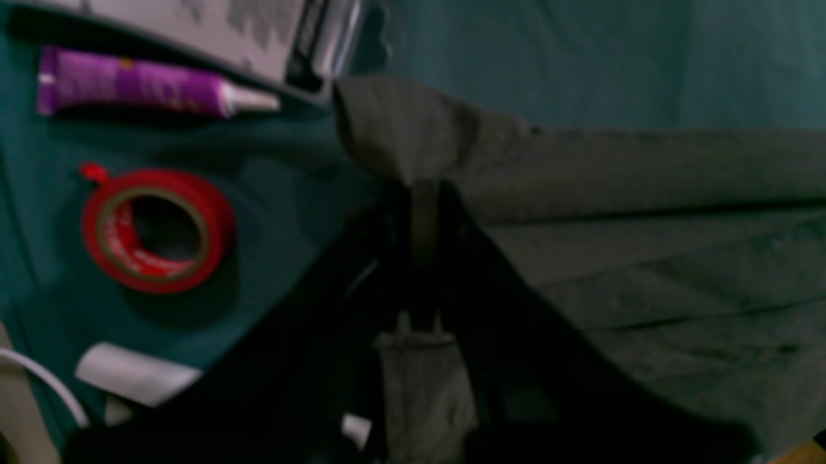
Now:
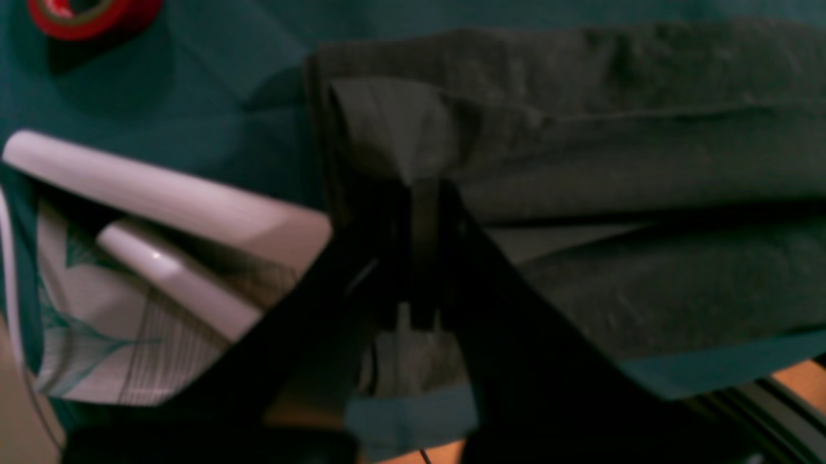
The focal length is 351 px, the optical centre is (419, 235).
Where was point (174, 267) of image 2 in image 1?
hidden
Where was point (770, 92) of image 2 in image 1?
[703, 311]
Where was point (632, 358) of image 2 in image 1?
out of view
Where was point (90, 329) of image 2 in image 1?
out of view
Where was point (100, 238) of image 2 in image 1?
hidden
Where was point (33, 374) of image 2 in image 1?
out of view
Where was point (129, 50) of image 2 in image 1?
[201, 281]
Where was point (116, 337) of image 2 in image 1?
out of view
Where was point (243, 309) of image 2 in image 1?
out of view
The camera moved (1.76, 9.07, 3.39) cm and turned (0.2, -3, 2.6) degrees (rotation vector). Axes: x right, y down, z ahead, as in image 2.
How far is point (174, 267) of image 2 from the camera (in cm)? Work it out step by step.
In image 1: hidden, so can't triangulate
Depth ≈ 13.1 cm
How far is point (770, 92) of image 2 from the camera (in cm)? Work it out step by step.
In image 1: (703, 311)
Lens distortion: small
Corrected for the turn = (703, 311) rotated by (-0.2, 3, -2.6) degrees = (738, 302)
Shift in y = 302 - 92 = 210 px
Pixels from centre = 302 - 235 = 67 px
Depth = (focal length × move down - pixels from centre × move ahead) / shift = (351 × 9.07 - 67 × 3.39) / 210 = (3183.57 - 227.13) / 210 = 2956.44 / 210 = 14.1 cm
